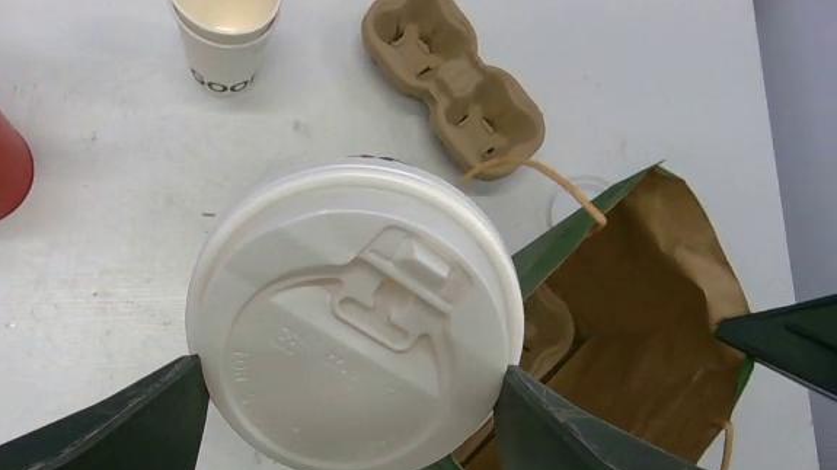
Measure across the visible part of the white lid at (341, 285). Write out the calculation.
Physical size ≈ 8.3 cm
Edge pixels: (295, 175), (419, 467)
Apparent size = √((419 − 295)² + (467 − 175)²) = 317 px
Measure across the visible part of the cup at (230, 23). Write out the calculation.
Physical size ≈ 7.4 cm
Edge pixels: (178, 23), (274, 23)
Apparent size = 274 − 178 = 96 px
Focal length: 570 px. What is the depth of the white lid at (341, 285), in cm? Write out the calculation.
Depth = focal length × physical size ÷ apparent size = 570 × 8.3 ÷ 317 = 14.9 cm
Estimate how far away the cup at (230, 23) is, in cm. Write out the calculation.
Depth = focal length × physical size ÷ apparent size = 570 × 7.4 ÷ 96 = 43.9 cm
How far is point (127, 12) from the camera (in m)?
0.55
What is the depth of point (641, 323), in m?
0.43
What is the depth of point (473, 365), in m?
0.14
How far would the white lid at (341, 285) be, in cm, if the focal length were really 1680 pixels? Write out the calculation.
Depth = focal length × physical size ÷ apparent size = 1680 × 8.3 ÷ 317 = 44.0 cm
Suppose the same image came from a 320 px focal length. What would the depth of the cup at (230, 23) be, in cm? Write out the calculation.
Depth = focal length × physical size ÷ apparent size = 320 × 7.4 ÷ 96 = 24.7 cm
